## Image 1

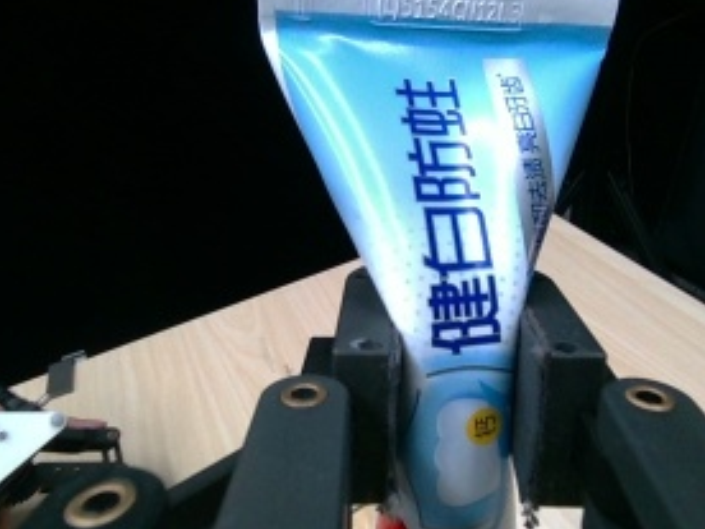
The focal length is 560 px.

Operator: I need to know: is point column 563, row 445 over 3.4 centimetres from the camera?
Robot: yes
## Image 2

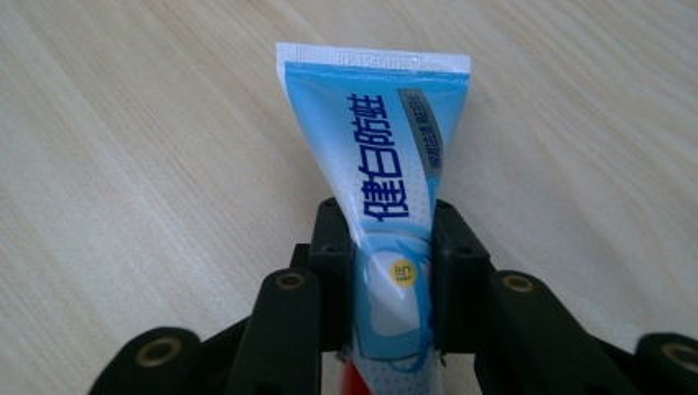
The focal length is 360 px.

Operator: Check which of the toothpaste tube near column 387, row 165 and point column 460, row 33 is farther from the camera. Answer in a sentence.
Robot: Comparing the toothpaste tube near column 387, row 165 with point column 460, row 33, the object at greater depth is point column 460, row 33.
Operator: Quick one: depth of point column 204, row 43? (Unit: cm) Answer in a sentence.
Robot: The distance from the camera to point column 204, row 43 comes out to 14 centimetres.
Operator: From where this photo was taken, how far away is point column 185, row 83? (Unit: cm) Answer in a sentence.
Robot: The picture puts point column 185, row 83 at a depth of 13 centimetres.
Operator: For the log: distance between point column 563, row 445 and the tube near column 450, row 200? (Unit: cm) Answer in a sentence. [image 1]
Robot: The segment joining point column 563, row 445 and the tube near column 450, row 200 has a length of 4 centimetres.
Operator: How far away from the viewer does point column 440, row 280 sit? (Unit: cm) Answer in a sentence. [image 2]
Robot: The camera sees point column 440, row 280 at a depth of 8 centimetres.
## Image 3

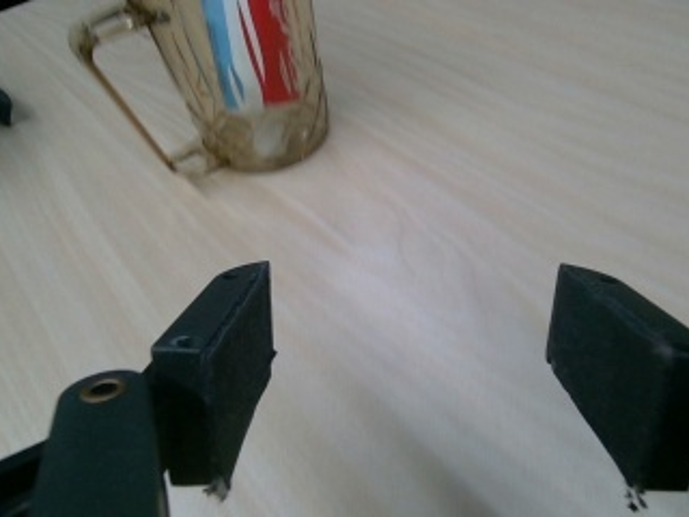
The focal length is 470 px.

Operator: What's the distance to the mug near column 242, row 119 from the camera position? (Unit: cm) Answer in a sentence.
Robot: The range from the camera to the mug near column 242, row 119 is 23 centimetres.
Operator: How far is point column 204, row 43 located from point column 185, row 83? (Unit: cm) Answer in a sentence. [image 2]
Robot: The segment joining point column 204, row 43 and point column 185, row 83 has a length of 2 centimetres.
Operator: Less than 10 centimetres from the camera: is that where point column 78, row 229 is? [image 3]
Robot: no
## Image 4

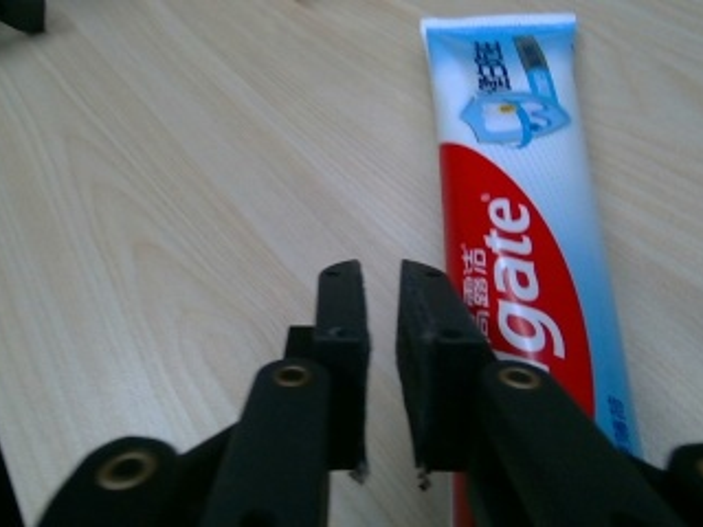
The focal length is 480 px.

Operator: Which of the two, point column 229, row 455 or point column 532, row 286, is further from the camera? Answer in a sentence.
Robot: Between point column 229, row 455 and point column 532, row 286, the greater distance from the camera belongs to point column 532, row 286.
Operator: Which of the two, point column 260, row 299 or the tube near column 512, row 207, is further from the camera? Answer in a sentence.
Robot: Of the pair point column 260, row 299 and the tube near column 512, row 207, the one farther out is point column 260, row 299.
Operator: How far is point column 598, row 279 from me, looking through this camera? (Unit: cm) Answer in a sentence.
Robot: Point column 598, row 279 sits 12 centimetres from the camera.
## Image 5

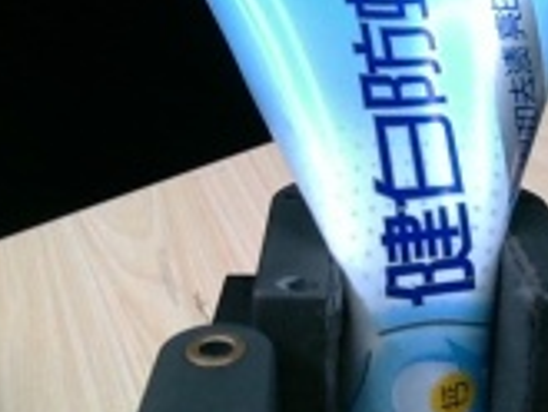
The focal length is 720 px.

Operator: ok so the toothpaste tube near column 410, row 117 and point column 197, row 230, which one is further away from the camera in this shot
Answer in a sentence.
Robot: Depth comparison of the toothpaste tube near column 410, row 117 and point column 197, row 230: the farther is point column 197, row 230.
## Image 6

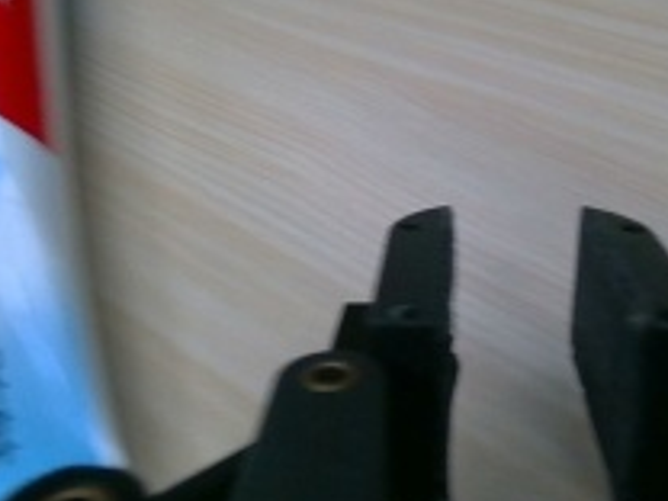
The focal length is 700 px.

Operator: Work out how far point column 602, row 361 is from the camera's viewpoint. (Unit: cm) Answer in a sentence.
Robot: Looking through the camera, point column 602, row 361 is about 8 centimetres away.
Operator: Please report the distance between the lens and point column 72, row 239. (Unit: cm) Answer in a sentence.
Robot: The camera is separated from point column 72, row 239 by 16 centimetres.
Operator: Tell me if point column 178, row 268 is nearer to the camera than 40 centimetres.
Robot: yes
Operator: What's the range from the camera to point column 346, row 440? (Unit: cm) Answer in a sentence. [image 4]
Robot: From the look of it, point column 346, row 440 is 8 centimetres from the camera.
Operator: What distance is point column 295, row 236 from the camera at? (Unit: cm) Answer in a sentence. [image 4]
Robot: Relative to the camera, point column 295, row 236 sits at a depth of 17 centimetres.
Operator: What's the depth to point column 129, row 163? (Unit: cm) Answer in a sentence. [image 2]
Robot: The distance from the camera to point column 129, row 163 comes out to 13 centimetres.
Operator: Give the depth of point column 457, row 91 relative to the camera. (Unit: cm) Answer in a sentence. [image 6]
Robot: Along the camera's viewing axis, point column 457, row 91 is 16 centimetres out.
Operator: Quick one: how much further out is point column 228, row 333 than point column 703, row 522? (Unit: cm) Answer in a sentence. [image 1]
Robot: Relative to point column 703, row 522, point column 228, row 333 is further back by 46 centimetres.
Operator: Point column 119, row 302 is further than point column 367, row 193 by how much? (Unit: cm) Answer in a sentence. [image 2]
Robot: The depth of point column 119, row 302 exceeds that of point column 367, row 193 by 3 centimetres.
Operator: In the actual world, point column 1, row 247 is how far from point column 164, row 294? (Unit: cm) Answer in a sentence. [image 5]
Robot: The segment joining point column 1, row 247 and point column 164, row 294 has a length of 12 centimetres.
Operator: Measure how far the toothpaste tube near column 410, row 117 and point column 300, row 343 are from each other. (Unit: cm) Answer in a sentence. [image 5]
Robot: distance from the toothpaste tube near column 410, row 117 to point column 300, row 343 is roughly 3 centimetres
